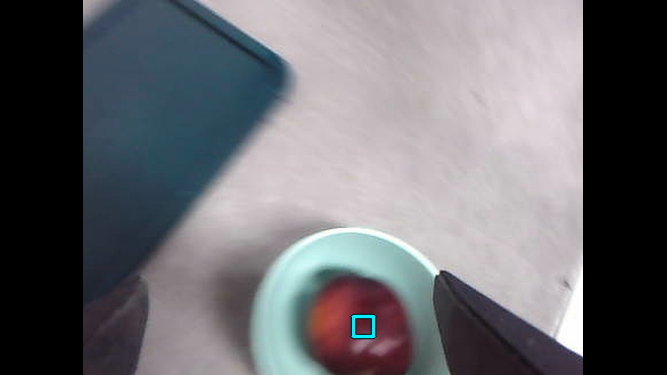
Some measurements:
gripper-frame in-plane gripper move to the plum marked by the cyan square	0.039 m right; 0.121 m down
